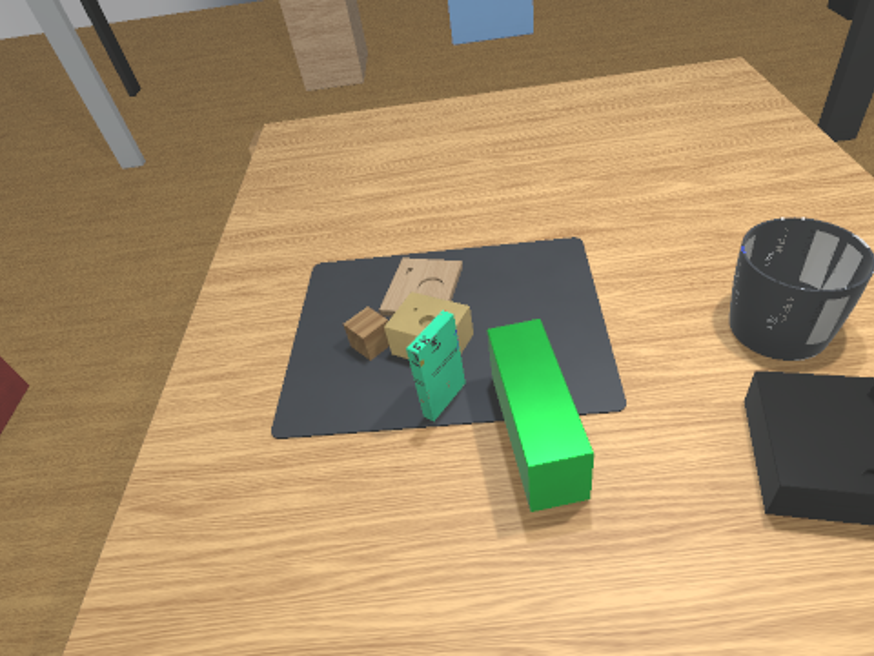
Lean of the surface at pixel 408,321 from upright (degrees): 90
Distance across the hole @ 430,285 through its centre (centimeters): 3
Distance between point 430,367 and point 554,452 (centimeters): 13
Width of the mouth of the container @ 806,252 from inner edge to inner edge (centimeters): 10
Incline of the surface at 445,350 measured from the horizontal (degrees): 90
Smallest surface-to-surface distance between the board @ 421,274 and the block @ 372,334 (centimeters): 2
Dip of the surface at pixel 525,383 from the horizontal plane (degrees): 0
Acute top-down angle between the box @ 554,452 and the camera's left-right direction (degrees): 82
